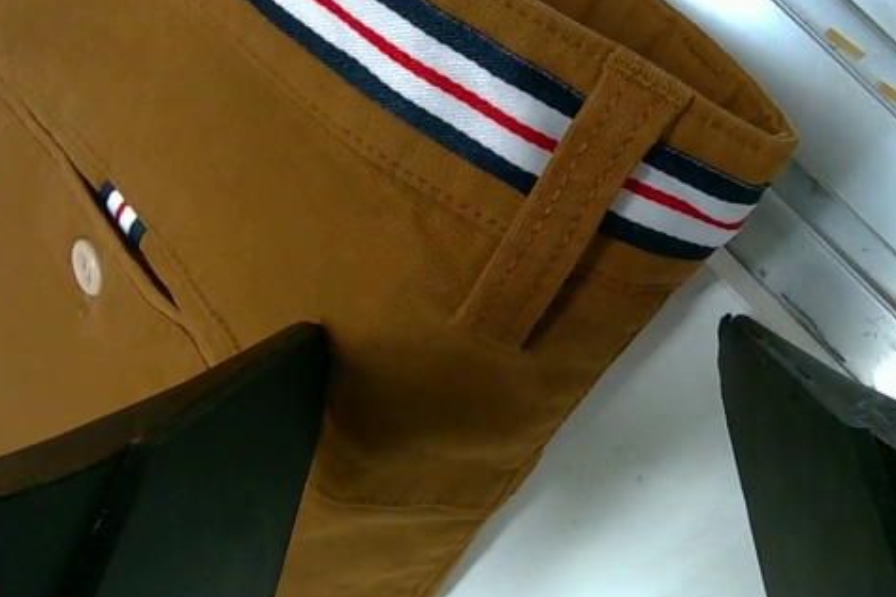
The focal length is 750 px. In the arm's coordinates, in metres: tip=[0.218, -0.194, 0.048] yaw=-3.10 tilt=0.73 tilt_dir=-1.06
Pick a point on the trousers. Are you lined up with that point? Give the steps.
Trousers: at (288, 64)
Going straight down, the gripper lands at: (523, 335)
Offset right in the picture ≈ -0.046 m
Offset up in the picture ≈ 0.053 m
Picture right, in the arm's axes = (cos(yaw), sin(yaw)) = (cos(-3.10), sin(-3.10)) = (-0.999, -0.042)
Picture up, in the arm's axes = (-sin(yaw), cos(yaw)) = (0.042, -0.999)
Move = offset right × picture right + offset up × picture up = -0.046 × (-0.999, -0.042) + 0.053 × (0.042, -0.999) = (0.048, -0.051) m
New position = tip + move = (0.218, -0.194) + (0.048, -0.051) = (0.266, -0.245) m
Distance to move = √(0.048² + (-0.051)²) = 0.070 m
Lined up (within 0.02 m)? 0.070 ≥ 0.02, so no
